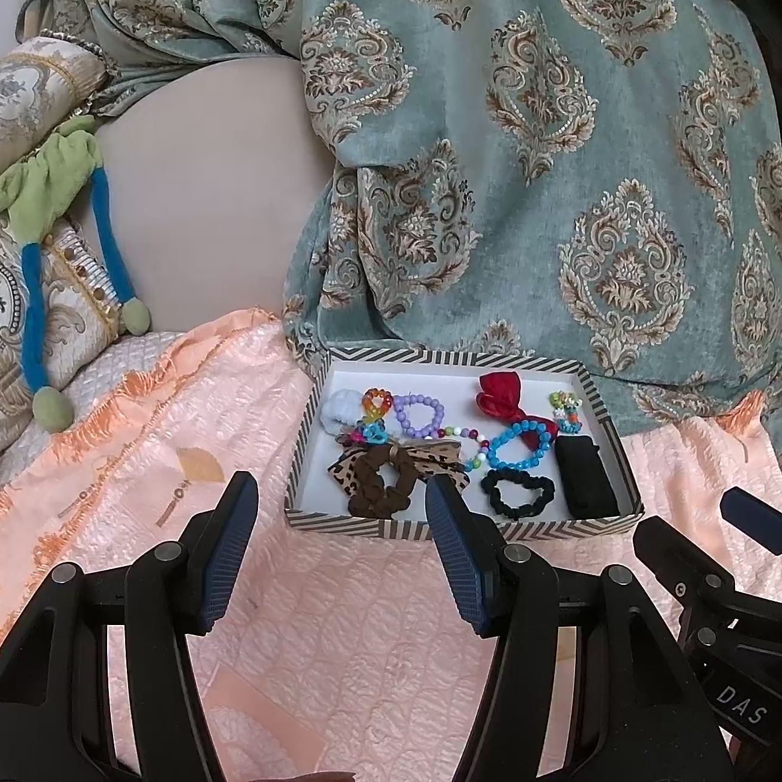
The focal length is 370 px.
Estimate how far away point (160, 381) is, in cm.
50.4
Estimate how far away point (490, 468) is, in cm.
34.4
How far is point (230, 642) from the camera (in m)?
0.216
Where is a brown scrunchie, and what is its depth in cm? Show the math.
Pixel: (376, 500)
Edges: (355, 477), (414, 486)
Size in pixels = √((414 - 355)² + (486 - 477)²) = 60 px
Real size ≈ 5.3 cm
Depth = focal length × real size / size in pixels = 370 × 5.3 / 60 = 32.7 cm
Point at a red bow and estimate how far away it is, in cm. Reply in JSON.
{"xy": [500, 394], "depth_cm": 38.7}
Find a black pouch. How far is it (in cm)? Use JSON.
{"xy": [590, 498], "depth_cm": 27.3}
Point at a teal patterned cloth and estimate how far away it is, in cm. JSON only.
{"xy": [553, 177], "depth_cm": 36.5}
